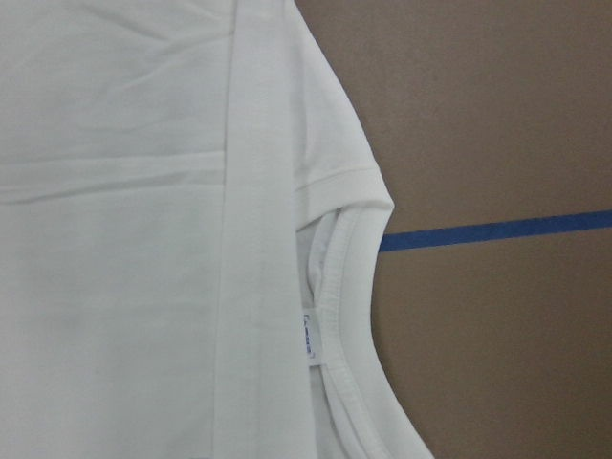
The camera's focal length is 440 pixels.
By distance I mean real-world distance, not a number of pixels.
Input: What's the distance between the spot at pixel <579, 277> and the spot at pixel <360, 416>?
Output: 14.5 cm
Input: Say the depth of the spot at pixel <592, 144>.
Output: 26.6 cm
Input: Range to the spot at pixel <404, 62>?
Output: 27.3 cm
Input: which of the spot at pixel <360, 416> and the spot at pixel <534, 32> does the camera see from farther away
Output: The spot at pixel <534, 32>
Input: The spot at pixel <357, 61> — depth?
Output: 27.2 cm
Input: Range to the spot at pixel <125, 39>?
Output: 26.7 cm
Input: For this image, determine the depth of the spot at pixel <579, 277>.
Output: 24.9 cm
